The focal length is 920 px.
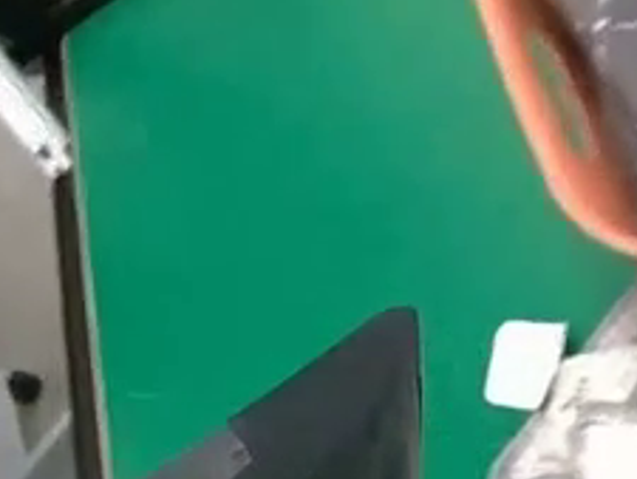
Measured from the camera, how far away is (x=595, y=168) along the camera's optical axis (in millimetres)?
307

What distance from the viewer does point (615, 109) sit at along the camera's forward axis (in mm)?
301

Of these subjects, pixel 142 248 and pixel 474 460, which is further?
pixel 142 248

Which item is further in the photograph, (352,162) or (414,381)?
(352,162)

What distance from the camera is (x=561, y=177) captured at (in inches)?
10.78

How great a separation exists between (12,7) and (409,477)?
0.615 metres

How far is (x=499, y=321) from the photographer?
0.406 metres

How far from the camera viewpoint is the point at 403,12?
0.493 meters

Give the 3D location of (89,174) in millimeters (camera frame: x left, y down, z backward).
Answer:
(140, -42, -616)

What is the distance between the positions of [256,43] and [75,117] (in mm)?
154

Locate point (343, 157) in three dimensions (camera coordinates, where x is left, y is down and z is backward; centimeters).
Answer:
(-1.5, -4.4, -48.9)

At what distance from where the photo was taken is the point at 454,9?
47.1 centimetres

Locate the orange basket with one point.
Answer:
(556,103)

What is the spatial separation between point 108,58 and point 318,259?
24.8 centimetres

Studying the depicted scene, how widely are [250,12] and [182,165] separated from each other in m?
0.101

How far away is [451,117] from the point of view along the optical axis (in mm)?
453

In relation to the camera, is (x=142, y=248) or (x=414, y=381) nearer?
(x=414, y=381)

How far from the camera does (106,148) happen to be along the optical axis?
2.015ft
